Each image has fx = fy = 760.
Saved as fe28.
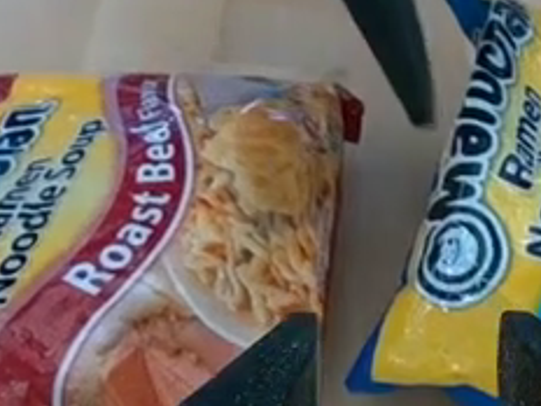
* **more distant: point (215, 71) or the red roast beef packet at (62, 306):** point (215, 71)
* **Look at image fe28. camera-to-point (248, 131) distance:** 205 mm
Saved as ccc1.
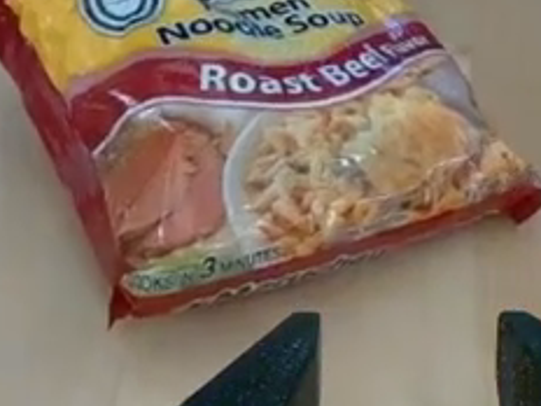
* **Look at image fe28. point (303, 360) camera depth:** 88 mm
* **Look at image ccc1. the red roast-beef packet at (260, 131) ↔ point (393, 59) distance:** 55 mm
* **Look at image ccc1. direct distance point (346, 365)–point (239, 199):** 56 mm
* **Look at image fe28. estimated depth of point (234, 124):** 205 mm
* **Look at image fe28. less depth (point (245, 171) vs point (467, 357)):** point (467, 357)
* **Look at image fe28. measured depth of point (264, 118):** 210 mm
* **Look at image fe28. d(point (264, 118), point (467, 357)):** 88 mm
